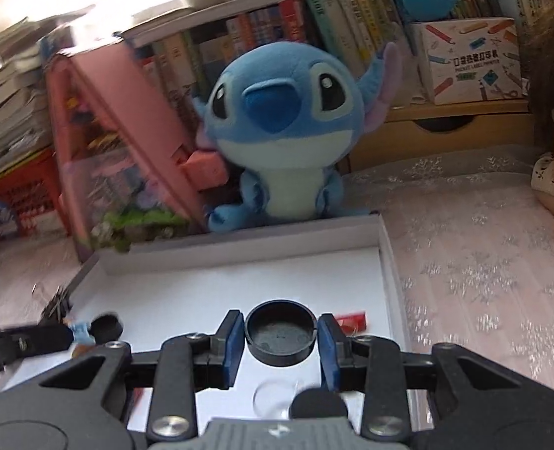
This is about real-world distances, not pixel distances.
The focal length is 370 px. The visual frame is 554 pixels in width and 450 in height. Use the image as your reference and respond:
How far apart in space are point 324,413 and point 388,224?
210mm

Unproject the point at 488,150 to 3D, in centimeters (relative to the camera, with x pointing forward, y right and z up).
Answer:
(37.2, 24.3, 8.7)

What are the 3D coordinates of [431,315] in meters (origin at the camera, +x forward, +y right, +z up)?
(0.242, 0.110, -0.064)

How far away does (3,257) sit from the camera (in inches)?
18.90

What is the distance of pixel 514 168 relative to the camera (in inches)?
14.08

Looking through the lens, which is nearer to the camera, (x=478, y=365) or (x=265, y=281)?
(x=478, y=365)

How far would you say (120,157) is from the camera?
355 millimetres

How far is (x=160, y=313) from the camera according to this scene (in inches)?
12.15

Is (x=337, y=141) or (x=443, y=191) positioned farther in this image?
(x=443, y=191)

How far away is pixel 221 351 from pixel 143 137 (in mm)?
289

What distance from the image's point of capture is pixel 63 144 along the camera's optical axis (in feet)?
1.080

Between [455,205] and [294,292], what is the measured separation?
0.622 ft

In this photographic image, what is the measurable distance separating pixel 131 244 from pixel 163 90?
20.2 centimetres

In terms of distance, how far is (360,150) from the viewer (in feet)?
1.336

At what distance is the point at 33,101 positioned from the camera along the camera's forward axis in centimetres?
39.5

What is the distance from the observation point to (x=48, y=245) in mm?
488

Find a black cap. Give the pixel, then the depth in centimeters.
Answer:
(281, 332), 15.2 centimeters

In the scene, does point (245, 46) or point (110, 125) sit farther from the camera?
point (245, 46)
